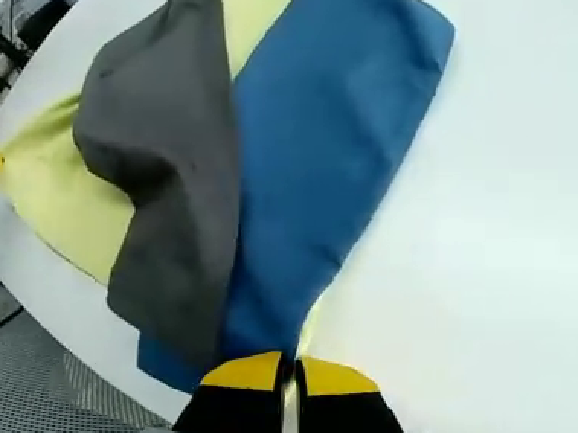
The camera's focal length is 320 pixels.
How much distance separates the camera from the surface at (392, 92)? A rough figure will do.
0.15 m

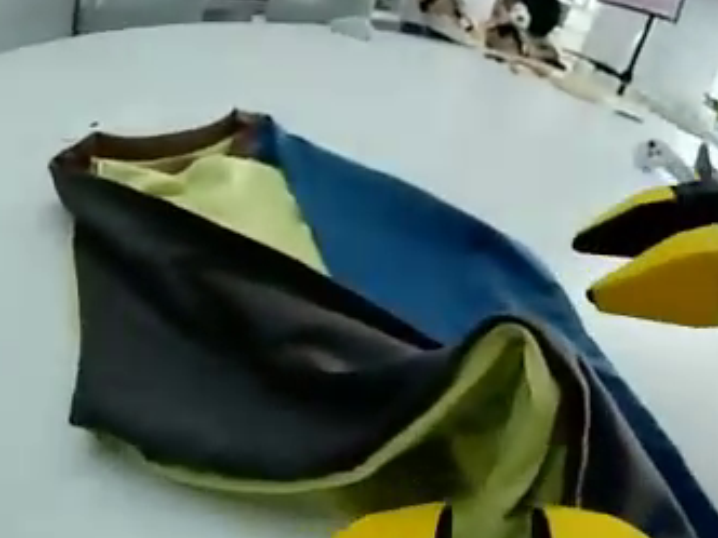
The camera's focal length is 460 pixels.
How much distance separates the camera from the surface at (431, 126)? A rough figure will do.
0.49 m

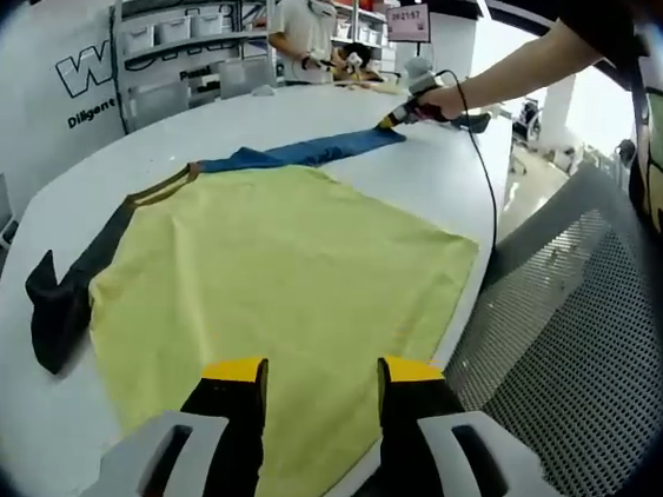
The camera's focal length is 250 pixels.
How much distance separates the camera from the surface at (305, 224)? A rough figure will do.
0.26 m

